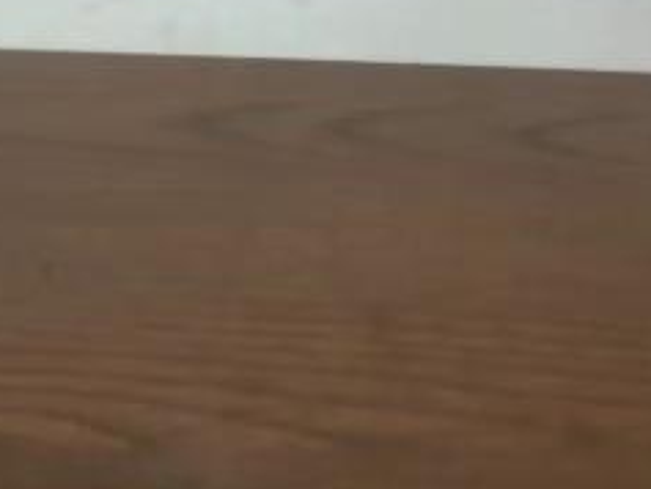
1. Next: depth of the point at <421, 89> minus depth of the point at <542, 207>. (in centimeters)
roughly 11.3 centimetres
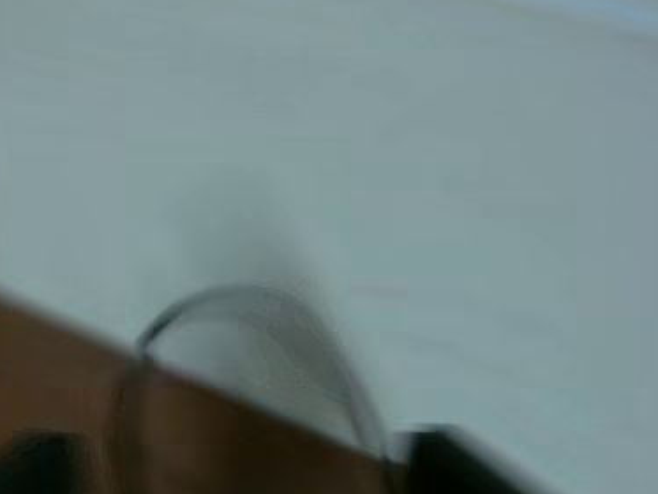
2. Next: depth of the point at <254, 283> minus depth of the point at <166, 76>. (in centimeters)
roughly 7.4 centimetres
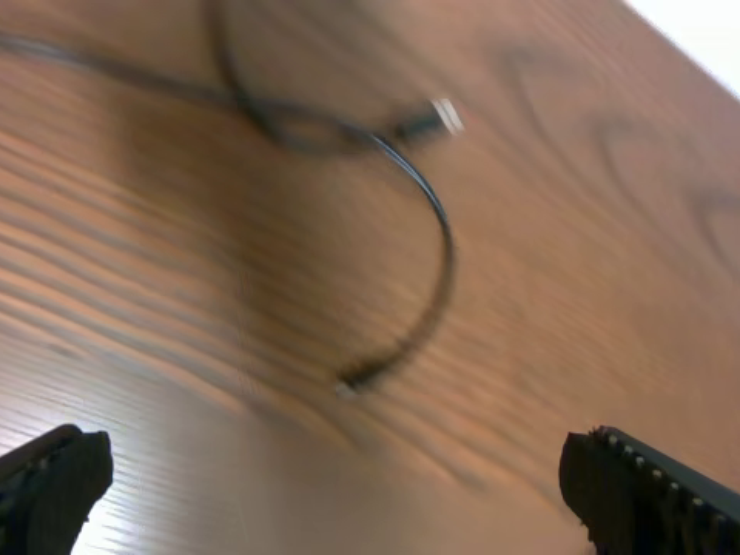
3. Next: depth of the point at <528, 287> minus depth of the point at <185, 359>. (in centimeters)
roughly 8.7 centimetres
